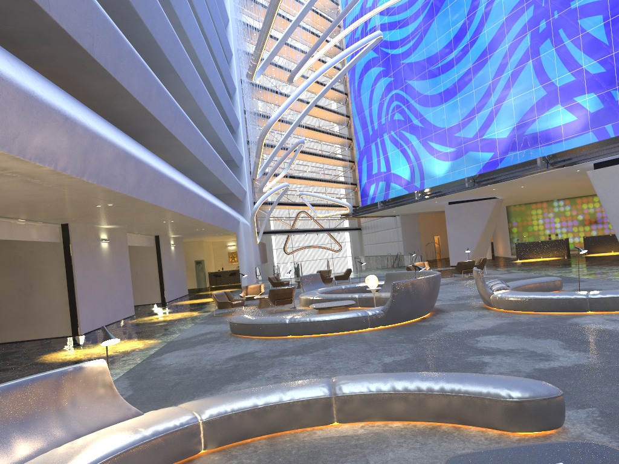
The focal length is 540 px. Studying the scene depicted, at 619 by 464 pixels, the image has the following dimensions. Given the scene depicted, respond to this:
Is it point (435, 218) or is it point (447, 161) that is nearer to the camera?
point (447, 161)

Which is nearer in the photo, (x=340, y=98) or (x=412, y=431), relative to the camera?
(x=412, y=431)

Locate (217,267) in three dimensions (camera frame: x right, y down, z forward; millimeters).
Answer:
(-7563, 1399, 43957)

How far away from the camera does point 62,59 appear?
12.1 m

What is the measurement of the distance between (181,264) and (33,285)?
1507 cm

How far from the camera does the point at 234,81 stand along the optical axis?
39786mm

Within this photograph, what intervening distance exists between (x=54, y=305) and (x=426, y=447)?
47.7ft

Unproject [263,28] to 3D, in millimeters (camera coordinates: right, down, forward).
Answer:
(-1465, -7135, 17193)

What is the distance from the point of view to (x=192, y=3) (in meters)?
25.9

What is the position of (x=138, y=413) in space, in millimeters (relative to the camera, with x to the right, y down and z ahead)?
(-1673, 1595, 5231)

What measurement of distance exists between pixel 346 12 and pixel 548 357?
59.5 ft

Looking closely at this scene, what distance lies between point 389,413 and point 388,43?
34626 millimetres

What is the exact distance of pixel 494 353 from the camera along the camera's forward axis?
8.15 m

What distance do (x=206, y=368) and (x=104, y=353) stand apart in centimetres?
413

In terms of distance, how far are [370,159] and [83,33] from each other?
31883 millimetres

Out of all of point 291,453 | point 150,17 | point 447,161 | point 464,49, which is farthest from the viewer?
point 447,161

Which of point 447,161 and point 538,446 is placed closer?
point 538,446

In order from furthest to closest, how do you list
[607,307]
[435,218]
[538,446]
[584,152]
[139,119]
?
[435,218]
[584,152]
[139,119]
[607,307]
[538,446]

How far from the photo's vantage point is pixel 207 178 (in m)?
31.5

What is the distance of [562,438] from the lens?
462 cm

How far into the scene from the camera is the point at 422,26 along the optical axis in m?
31.9

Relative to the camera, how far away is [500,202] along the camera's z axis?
33.8 metres

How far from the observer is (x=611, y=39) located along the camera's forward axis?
20.0m
